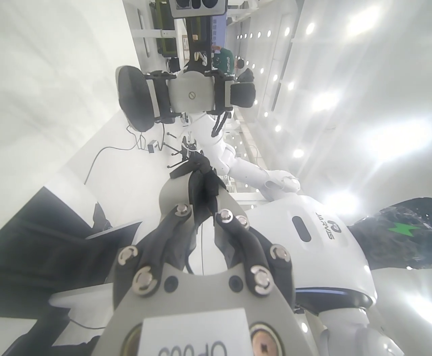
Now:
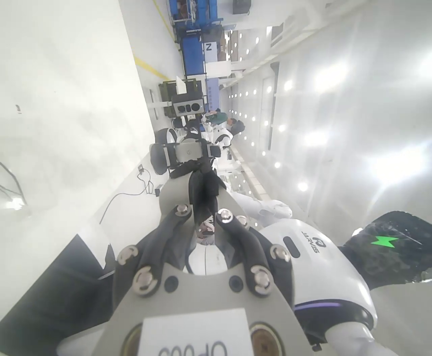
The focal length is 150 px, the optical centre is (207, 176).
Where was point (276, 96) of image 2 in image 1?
[293, 43]
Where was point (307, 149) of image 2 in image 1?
[313, 113]
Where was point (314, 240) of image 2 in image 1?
[329, 224]
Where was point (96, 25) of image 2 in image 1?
out of view
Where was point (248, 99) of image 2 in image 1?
[259, 43]
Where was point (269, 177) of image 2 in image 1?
[266, 141]
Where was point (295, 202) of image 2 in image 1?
[287, 168]
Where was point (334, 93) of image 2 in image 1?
[363, 45]
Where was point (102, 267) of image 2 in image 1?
[90, 226]
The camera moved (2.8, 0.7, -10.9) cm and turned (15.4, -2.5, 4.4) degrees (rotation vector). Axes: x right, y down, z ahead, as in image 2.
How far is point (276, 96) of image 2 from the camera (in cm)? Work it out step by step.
In image 1: (293, 43)
Lens distortion: small
With the camera's turn undone = (293, 43) rotated by (-15.4, 2.5, -4.4) degrees = (278, 95)
Shift in x = 278 − 276 = 2 px, too small to triangulate
Depth ≈ 515.0 cm
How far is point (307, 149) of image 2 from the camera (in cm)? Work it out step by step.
In image 1: (313, 113)
Lens distortion: small
With the camera's turn undone = (313, 113) rotated by (-15.4, 2.5, -4.4) degrees = (311, 148)
Shift in x = 311 − 307 = 4 px, too small to triangulate
Depth ≈ 429.8 cm
